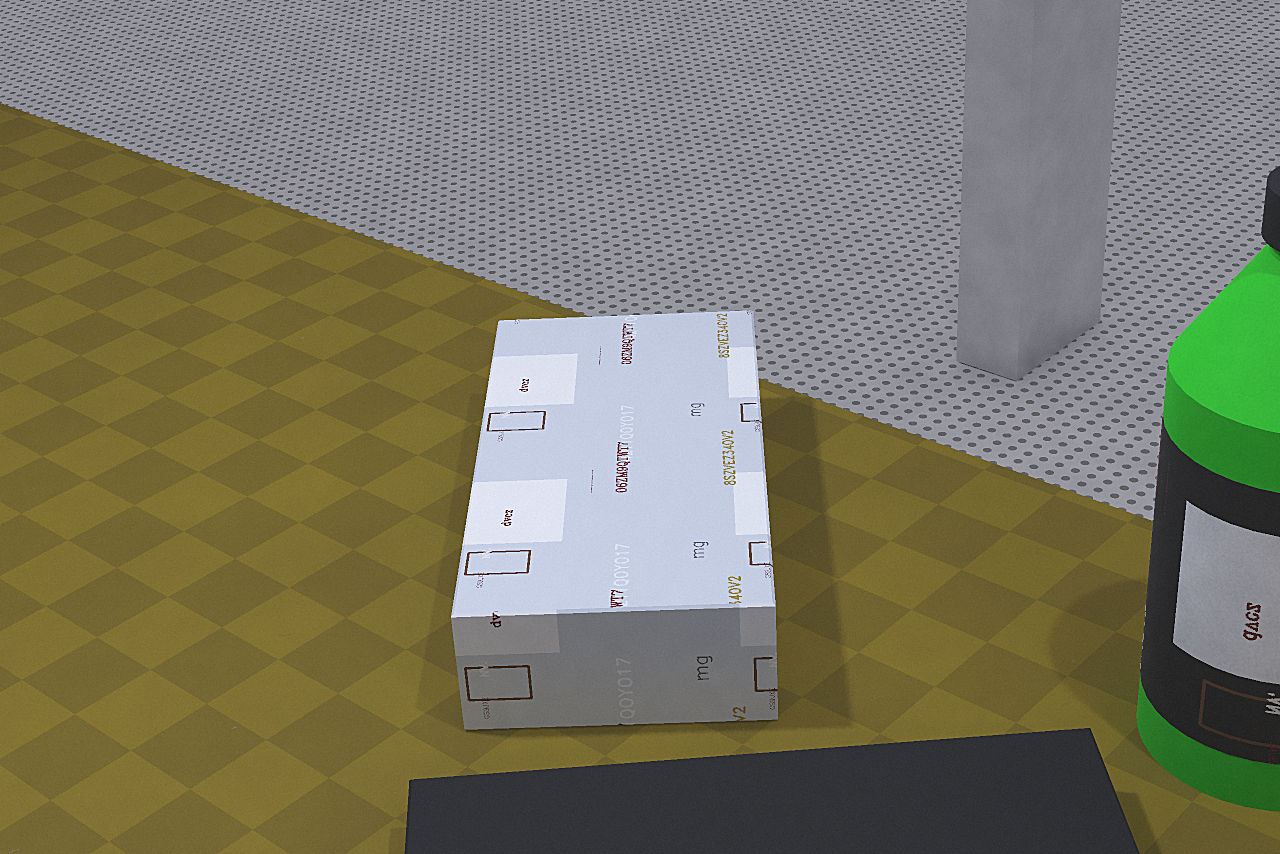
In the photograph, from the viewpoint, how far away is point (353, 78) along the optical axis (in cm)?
340.2

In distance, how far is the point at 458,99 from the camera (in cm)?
329.2

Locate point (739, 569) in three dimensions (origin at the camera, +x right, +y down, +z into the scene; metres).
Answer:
(0.027, 0.038, 0.551)

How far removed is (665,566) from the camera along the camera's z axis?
0.554 meters

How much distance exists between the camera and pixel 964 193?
2332 millimetres

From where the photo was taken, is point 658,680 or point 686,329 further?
point 686,329

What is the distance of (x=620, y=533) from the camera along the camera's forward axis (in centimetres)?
56.9

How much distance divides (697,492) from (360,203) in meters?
2.426

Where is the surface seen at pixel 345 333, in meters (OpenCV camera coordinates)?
(-0.111, -0.035, 0.770)

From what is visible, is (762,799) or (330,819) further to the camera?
(330,819)

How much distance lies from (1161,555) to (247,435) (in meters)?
0.332

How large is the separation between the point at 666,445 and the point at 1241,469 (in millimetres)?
189

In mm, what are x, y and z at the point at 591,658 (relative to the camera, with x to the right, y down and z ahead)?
(-13, 62, 546)

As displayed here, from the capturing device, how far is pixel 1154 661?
524 millimetres

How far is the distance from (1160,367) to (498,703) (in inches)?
77.71

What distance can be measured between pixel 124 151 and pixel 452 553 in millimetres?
390

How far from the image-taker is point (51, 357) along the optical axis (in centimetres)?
76.6

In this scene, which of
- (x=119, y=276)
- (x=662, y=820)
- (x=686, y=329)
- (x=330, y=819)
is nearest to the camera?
(x=662, y=820)

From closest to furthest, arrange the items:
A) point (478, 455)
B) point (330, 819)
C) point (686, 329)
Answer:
point (330, 819) → point (478, 455) → point (686, 329)

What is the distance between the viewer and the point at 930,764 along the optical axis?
0.506 metres

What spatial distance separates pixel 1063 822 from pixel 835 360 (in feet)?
6.543

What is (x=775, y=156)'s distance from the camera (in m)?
3.022

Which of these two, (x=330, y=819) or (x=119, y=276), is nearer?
(x=330, y=819)
